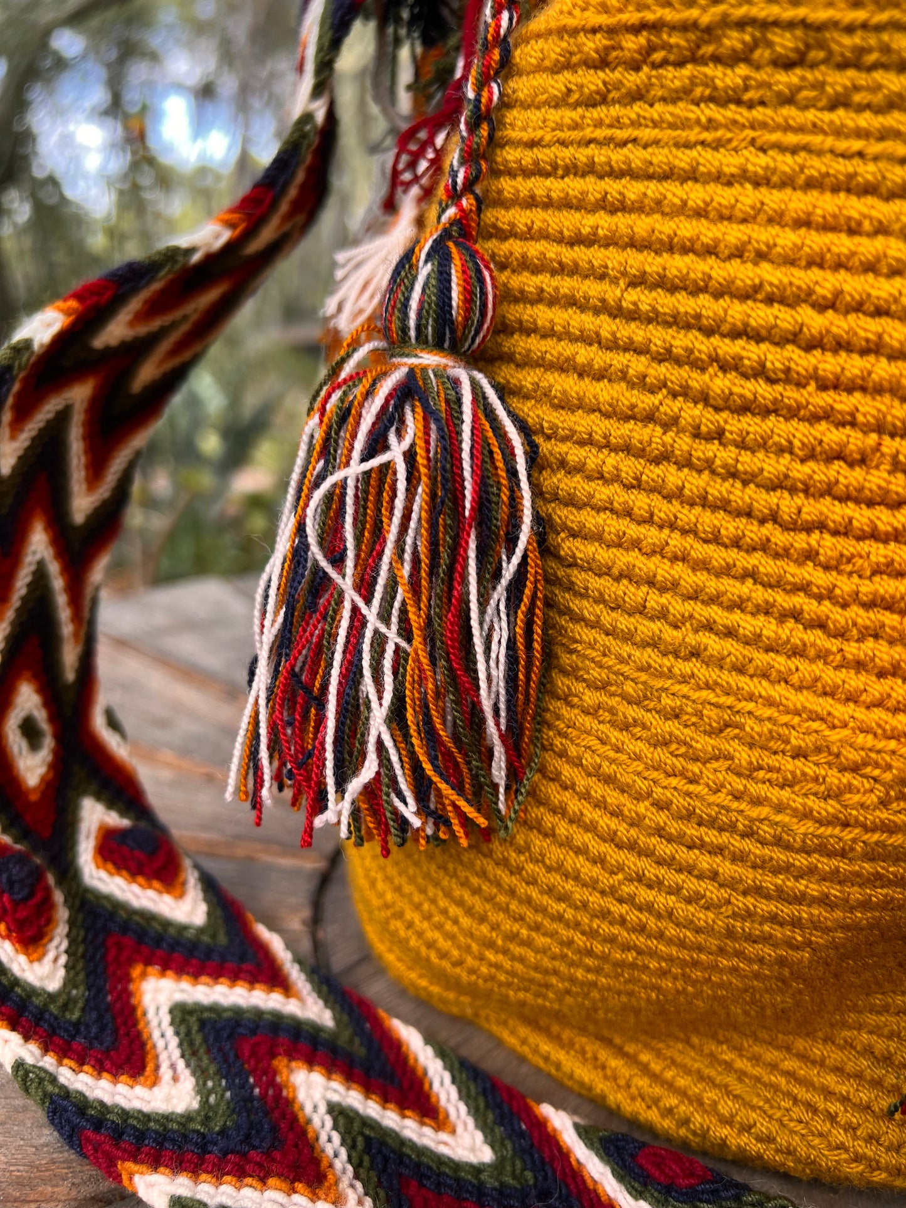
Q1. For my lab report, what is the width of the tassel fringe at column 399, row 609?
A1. Approx. 0.050m.

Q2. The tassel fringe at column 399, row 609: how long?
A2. Approx. 0.088m.

